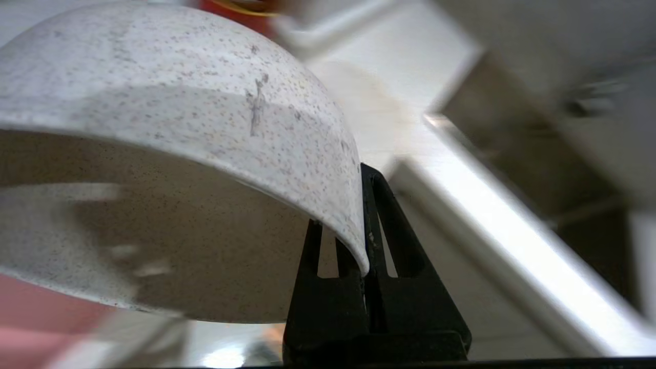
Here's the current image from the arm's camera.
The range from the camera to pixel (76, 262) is 14.9 centimetres.
